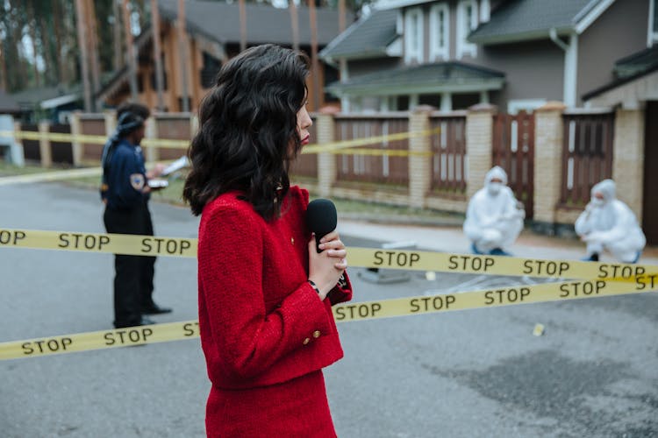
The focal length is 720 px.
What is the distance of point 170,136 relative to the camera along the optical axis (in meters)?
21.3

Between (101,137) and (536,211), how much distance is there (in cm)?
1624

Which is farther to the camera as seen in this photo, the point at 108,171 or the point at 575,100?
the point at 575,100

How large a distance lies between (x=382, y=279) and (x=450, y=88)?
12.5m

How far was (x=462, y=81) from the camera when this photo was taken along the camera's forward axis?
1898 centimetres

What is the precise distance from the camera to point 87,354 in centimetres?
571

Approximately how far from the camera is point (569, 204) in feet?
36.5

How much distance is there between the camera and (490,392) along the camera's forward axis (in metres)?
4.78

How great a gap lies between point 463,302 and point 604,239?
4.30 meters

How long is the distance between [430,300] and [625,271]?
110 cm

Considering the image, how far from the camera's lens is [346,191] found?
622 inches

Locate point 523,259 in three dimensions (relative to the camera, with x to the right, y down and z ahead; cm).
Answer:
(107, 23, 399)

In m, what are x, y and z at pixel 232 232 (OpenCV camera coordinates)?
(-0.23, 0.03, 1.74)

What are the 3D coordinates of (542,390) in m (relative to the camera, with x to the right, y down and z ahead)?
(1.43, 1.14, 4.82)

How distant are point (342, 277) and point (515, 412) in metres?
2.71

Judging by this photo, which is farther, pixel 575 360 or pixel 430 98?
pixel 430 98

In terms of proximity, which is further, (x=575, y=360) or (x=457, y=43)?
(x=457, y=43)

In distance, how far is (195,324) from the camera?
4.08 metres

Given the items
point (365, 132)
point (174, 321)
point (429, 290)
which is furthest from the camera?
point (365, 132)

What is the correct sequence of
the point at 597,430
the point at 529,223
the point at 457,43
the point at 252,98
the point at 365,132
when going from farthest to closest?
the point at 457,43, the point at 365,132, the point at 529,223, the point at 597,430, the point at 252,98

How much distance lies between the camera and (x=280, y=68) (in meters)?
1.83

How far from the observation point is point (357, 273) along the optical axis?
8375 mm

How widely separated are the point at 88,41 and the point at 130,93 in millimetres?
7321
